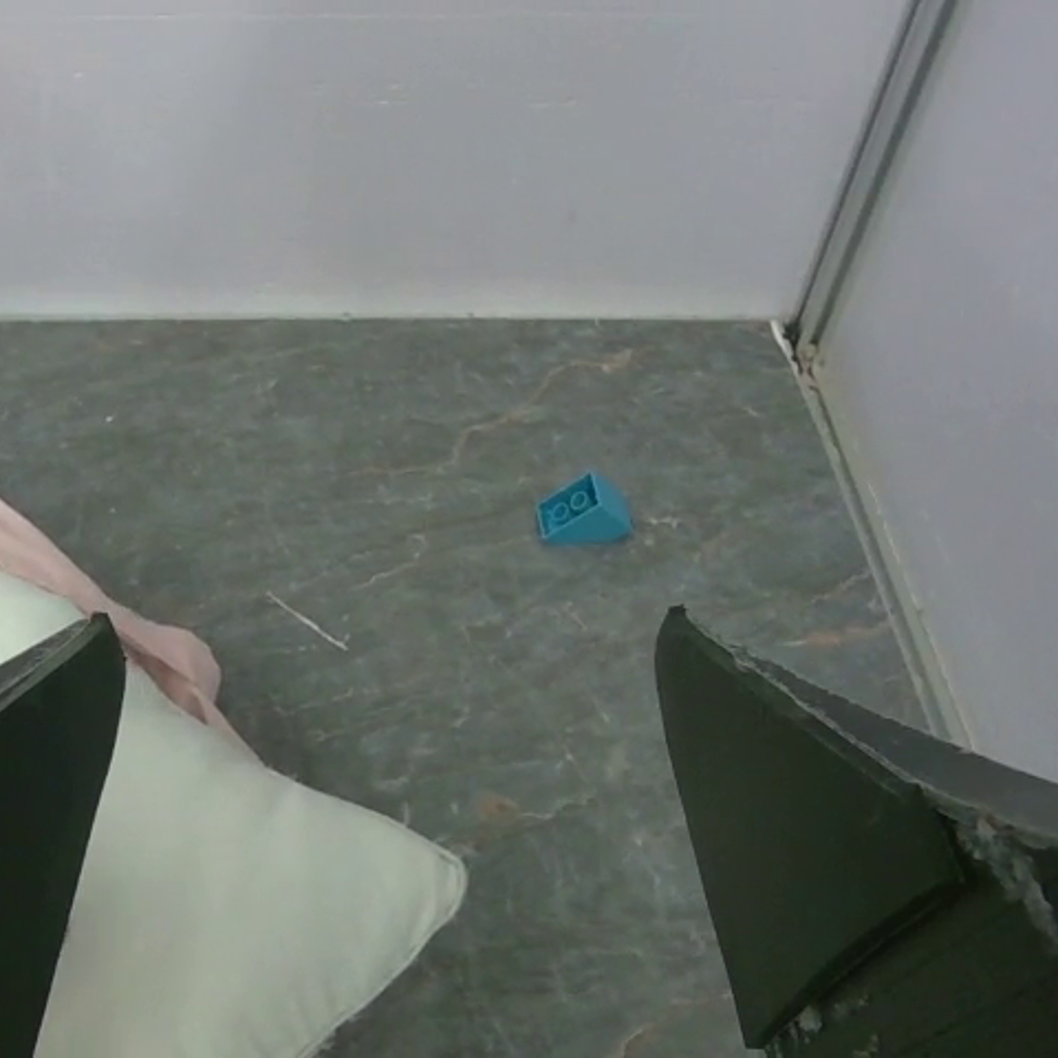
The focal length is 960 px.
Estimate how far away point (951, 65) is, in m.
0.619
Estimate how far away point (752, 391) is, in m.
0.743
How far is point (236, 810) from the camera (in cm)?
33.4
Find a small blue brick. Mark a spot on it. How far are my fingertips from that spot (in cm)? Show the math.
Where the fingertips would meet: pixel (386, 639), depth ~ 15.0 cm
Small blue brick: pixel (580, 505), depth ~ 63.5 cm
Forward = object depth - fingertip depth = 63.5 - 15.0 = 48.5 cm
Right of the fingertips ~ 12.4 cm
Down from the fingertips ~ -3.4 cm
Distance = sqrt(forward**2 + right**2 + down**2) = sqrt(48.5**2 + 12.4**2 + (-3.4)**2) = 50.2 cm
